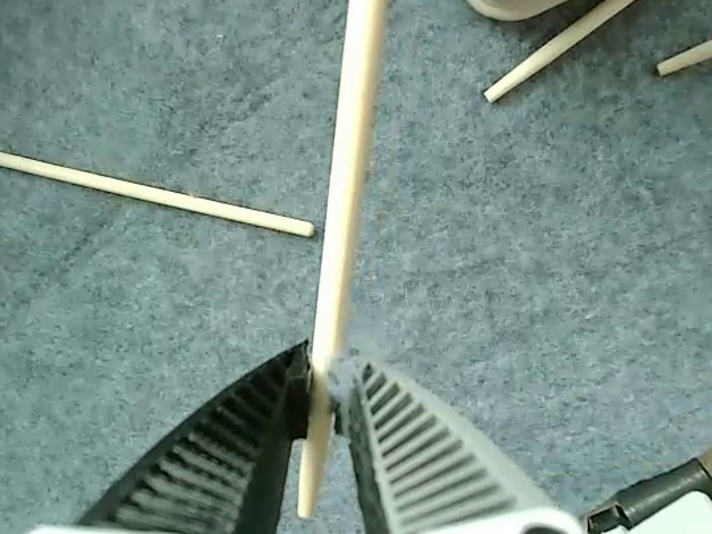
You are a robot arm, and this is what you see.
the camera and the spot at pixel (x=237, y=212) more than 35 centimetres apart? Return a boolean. false
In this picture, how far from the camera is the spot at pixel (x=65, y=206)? 24.5 centimetres
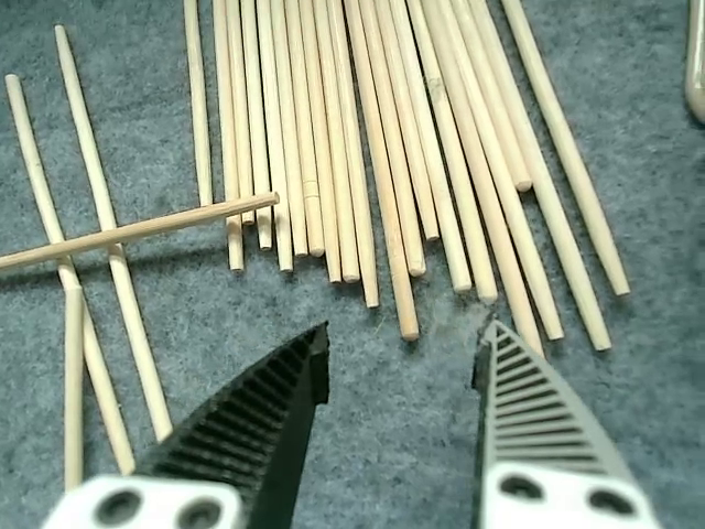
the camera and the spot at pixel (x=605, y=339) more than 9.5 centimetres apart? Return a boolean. true
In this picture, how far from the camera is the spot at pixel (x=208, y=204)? 18.8 centimetres
